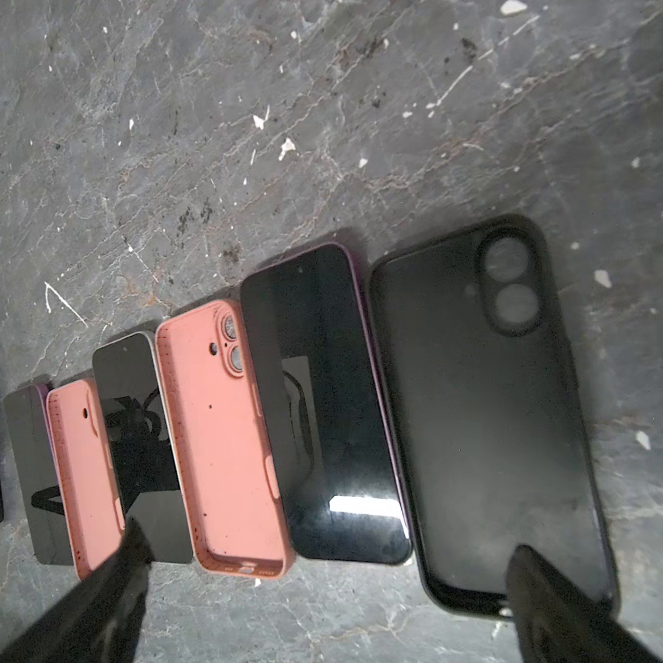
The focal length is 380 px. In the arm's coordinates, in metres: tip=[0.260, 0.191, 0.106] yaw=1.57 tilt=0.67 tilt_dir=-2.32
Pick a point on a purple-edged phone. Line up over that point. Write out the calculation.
Purple-edged phone: at (304, 317)
Spot straight below the gripper: (427, 451)
Gap right in the picture ≈ -0.060 m
Gap up in the picture ≈ 0.059 m
Picture right, in the arm's axes = (cos(yaw), sin(yaw)) = (cos(1.57), sin(1.57)) = (0.001, 1.000)
Picture up, in the arm's axes = (-sin(yaw), cos(yaw)) = (-1.000, 0.001)
Move = gap right · picture right + gap up · picture up = -0.060 · (0.001, 1.000) + 0.059 · (-1.000, 0.001) = (-0.059, -0.060) m
New position = tip + move = (0.260, 0.191) + (-0.059, -0.060) = (0.201, 0.131) m
Length of the move = √((-0.059)² + (-0.060)²) = 0.084 m
Already lined up (within 0.02 m)? 0.084 ≥ 0.02, so no
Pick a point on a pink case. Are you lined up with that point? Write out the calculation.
Pink case: at (212, 405)
Spot straight below the gripper: (427, 451)
Gap right in the picture ≈ -0.131 m
Gap up in the picture ≈ 0.010 m
Picture right, in the arm's axes = (cos(yaw), sin(yaw)) = (cos(1.57), sin(1.57)) = (0.001, 1.000)
Picture up, in the arm's axes = (-sin(yaw), cos(yaw)) = (-1.000, 0.001)
Move = gap right · picture right + gap up · picture up = -0.131 · (0.001, 1.000) + 0.010 · (-1.000, 0.001) = (-0.010, -0.131) m
New position = tip + move = (0.260, 0.191) + (-0.010, -0.131) = (0.250, 0.060) m
Length of the move = √((-0.010)² + (-0.131)²) = 0.131 m
Lined up (within 0.02 m)? 0.131 ≥ 0.02, so no
